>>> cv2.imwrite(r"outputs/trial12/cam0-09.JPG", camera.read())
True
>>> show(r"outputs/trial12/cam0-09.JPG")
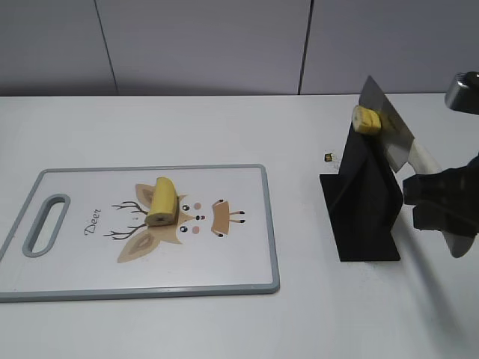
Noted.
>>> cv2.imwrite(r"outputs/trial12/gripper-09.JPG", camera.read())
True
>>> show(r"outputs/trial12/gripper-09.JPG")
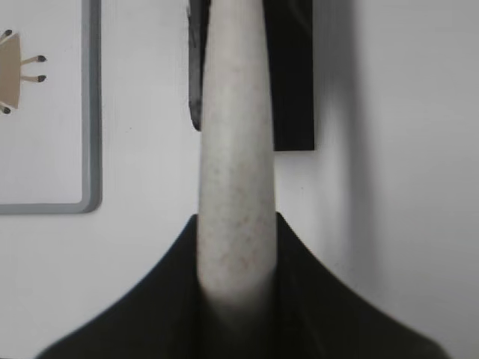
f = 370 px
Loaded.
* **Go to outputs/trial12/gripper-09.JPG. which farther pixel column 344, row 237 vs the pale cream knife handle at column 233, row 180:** pixel column 344, row 237
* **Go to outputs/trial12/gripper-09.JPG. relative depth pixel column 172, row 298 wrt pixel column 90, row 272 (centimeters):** -20.8
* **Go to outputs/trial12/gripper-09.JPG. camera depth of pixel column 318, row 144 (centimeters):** 25.5
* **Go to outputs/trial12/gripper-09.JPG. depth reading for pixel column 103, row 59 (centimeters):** 28.6
